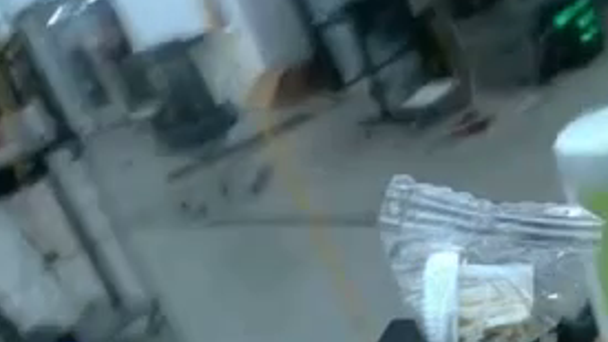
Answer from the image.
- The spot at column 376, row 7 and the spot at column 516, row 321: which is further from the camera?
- The spot at column 376, row 7.
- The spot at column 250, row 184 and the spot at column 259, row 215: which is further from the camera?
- The spot at column 250, row 184.
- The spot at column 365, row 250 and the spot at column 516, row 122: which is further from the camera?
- The spot at column 516, row 122.
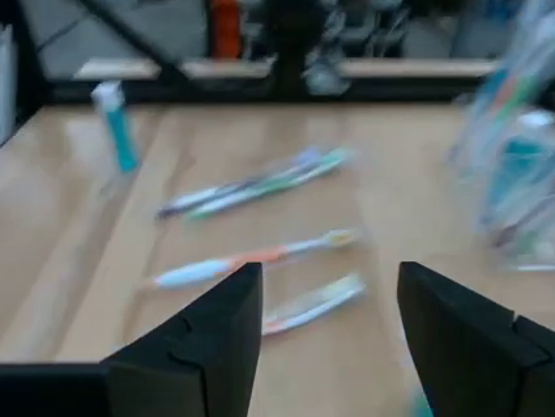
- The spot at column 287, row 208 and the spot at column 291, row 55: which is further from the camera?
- The spot at column 291, row 55.
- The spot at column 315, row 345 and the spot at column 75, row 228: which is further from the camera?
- The spot at column 75, row 228.
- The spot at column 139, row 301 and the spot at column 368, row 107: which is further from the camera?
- The spot at column 368, row 107.
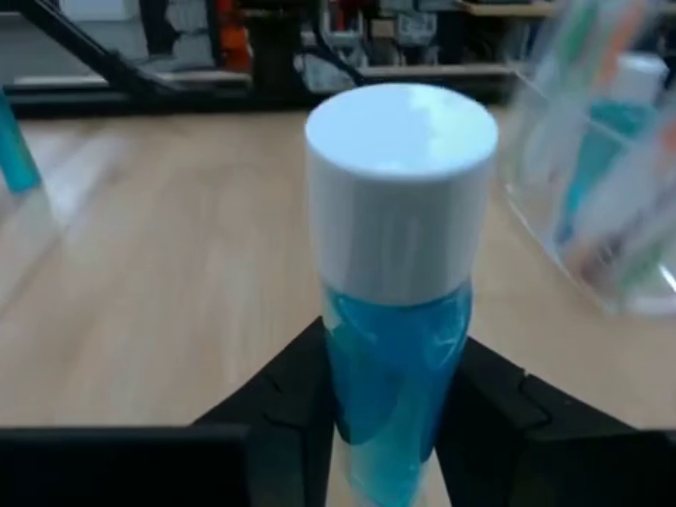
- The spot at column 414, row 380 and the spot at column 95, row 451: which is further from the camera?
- The spot at column 414, row 380.
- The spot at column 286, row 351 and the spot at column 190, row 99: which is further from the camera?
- The spot at column 190, row 99.
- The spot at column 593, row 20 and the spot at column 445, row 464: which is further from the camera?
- The spot at column 593, row 20.
